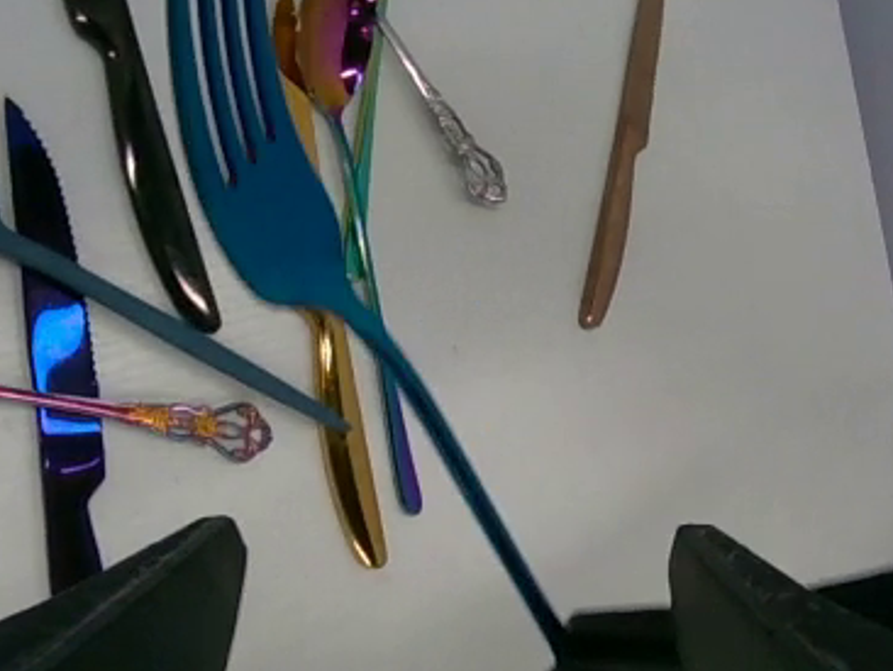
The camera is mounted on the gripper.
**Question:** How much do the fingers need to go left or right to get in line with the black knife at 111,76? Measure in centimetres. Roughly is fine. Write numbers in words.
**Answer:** left twelve centimetres

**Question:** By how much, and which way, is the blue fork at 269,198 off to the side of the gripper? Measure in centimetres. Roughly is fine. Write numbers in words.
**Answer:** left seven centimetres

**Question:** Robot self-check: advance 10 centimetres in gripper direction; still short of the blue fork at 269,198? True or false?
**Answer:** true

